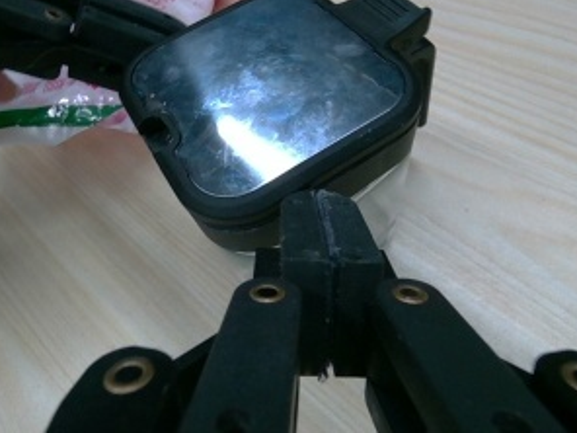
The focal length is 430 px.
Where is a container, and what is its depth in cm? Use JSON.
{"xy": [275, 92], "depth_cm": 11.9}
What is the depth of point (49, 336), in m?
0.18
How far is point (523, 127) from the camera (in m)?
0.20
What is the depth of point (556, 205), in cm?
18.1
